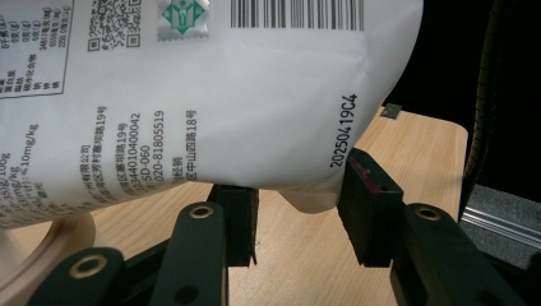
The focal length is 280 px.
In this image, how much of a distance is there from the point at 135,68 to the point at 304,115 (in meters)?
0.042

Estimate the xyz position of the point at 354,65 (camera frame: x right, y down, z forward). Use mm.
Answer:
(20, -22, 68)

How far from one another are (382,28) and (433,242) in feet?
0.166

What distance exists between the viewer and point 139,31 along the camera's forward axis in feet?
0.219

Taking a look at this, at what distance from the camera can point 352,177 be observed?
81 millimetres

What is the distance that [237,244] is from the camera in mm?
76

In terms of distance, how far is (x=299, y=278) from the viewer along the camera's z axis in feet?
0.613

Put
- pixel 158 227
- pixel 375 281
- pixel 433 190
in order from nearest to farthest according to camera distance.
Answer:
pixel 375 281
pixel 158 227
pixel 433 190

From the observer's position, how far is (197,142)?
6.6 cm

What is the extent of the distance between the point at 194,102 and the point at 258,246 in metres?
0.166

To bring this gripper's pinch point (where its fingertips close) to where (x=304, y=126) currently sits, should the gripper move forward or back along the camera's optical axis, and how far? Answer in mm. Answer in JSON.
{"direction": "back", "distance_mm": 44}

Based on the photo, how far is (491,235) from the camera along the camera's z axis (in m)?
0.833

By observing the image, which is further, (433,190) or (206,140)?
(433,190)

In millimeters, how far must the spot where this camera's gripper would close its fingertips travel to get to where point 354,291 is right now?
114

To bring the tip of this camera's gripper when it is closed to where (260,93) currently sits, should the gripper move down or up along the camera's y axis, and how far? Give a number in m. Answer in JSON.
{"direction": "up", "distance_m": 0.022}

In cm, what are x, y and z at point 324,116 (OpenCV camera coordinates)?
(1.4, -0.9, 7.0)

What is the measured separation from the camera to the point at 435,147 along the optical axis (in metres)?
0.318

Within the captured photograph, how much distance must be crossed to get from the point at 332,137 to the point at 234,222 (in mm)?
35

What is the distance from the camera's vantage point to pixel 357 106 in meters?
0.072

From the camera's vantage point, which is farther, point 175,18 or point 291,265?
point 291,265

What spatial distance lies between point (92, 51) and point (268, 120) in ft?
0.151

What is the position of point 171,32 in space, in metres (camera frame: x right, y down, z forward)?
(-0.024, -0.029, 0.066)

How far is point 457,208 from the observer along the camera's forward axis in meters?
0.240

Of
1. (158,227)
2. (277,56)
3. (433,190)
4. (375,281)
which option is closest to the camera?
(277,56)

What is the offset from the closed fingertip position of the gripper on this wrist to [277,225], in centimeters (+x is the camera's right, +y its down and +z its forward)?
(-0.4, 5.1, 11.3)

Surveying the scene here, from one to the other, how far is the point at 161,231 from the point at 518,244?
102.3cm

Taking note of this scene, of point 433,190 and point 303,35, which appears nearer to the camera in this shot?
point 303,35
